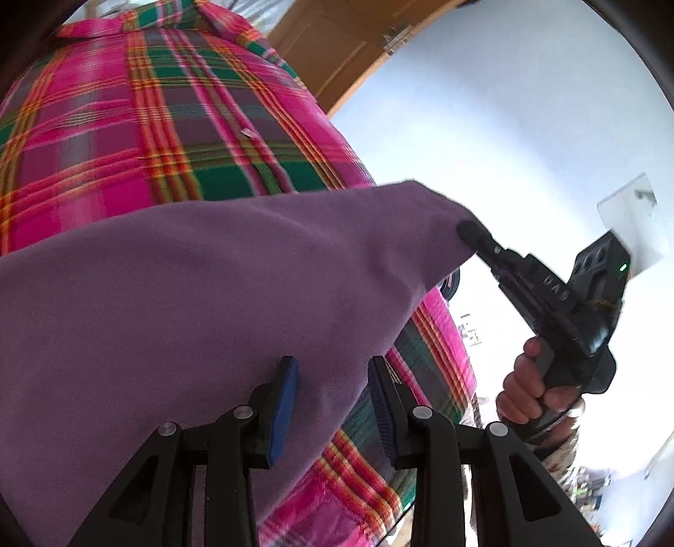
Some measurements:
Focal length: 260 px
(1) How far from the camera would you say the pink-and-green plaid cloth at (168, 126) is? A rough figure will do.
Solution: ~14 cm
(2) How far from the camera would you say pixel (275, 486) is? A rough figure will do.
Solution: ~9 cm
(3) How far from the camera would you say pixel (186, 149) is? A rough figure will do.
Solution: ~14 cm
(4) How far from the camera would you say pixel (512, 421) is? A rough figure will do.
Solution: ~15 cm
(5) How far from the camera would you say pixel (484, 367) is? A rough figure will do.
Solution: ~132 cm
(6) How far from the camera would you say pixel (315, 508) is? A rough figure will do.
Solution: ~10 cm
